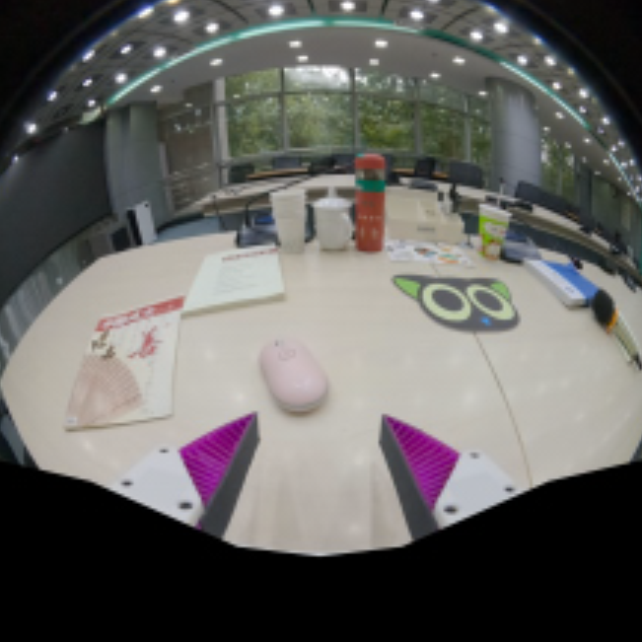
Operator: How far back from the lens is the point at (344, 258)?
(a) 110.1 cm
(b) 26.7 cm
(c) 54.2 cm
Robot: c
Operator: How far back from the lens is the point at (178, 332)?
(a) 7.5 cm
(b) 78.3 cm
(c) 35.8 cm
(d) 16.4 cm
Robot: c
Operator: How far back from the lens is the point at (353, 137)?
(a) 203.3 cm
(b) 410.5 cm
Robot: b
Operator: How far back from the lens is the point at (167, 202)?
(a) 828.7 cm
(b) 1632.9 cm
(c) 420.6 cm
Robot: c
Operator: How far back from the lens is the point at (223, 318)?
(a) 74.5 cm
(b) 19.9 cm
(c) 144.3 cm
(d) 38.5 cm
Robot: d
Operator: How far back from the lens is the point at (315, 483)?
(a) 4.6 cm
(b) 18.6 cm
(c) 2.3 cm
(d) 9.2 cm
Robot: b
